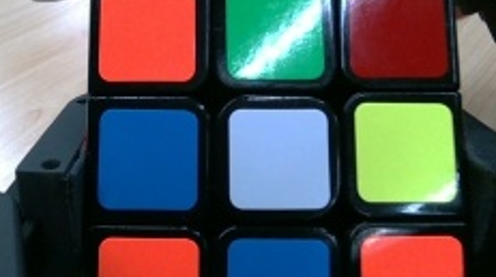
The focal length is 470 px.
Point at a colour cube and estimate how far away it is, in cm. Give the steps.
Pixel: (275, 224)
Edge pixels: (86, 164), (460, 164)
Apparent size = 460 − 86 = 374 px
Real size ≈ 6.1 cm
Depth = focal length × real size / apparent size = 470 × 6.1 / 374 = 7.7 cm
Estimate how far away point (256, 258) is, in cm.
7.5
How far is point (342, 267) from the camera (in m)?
0.07
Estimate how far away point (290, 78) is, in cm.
7.7
